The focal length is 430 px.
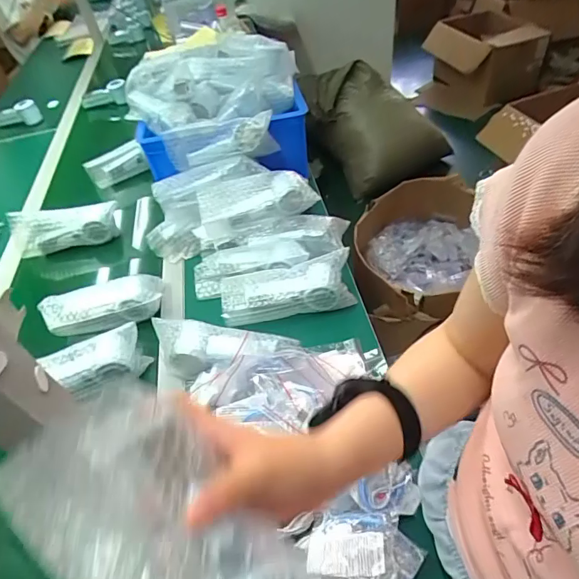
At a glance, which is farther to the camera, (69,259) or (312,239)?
(69,259)

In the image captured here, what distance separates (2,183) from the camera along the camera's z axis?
4.589 feet

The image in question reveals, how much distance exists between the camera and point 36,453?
0.715 feet

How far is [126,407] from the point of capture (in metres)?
0.239

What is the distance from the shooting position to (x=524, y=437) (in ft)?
0.772

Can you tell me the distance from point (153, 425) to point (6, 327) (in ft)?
0.377

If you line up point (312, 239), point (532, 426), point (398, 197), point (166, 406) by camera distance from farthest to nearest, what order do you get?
point (398, 197), point (312, 239), point (166, 406), point (532, 426)

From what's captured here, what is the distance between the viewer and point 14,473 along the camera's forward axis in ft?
0.698

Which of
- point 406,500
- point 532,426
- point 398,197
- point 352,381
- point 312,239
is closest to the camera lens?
point 532,426

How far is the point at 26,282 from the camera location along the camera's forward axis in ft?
3.111

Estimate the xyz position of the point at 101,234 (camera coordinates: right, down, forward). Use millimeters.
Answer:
(-388, -113, 889)

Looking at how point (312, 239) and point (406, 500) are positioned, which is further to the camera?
point (312, 239)

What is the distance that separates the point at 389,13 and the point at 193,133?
137.5 cm

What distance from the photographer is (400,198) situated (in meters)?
1.426

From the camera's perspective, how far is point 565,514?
8.38 inches

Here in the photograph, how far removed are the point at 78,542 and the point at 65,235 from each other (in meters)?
0.783

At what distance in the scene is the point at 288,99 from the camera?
875mm

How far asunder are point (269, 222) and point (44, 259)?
494mm

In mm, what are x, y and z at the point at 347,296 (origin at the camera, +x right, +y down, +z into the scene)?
(93, 12, 694)

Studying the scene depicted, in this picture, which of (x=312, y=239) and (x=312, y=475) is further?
(x=312, y=239)

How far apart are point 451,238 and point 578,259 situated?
1.371 metres

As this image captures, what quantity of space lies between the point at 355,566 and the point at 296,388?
19.3 centimetres

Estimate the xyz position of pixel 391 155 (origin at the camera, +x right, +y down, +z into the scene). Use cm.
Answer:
(45.9, -60.6, 194.4)
